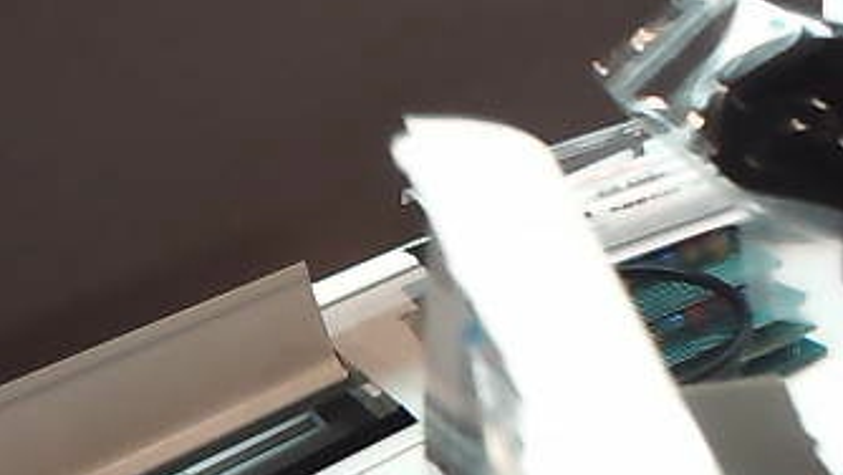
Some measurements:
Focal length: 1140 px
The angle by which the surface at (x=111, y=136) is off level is 89 deg.
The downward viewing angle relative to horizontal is 26 deg.
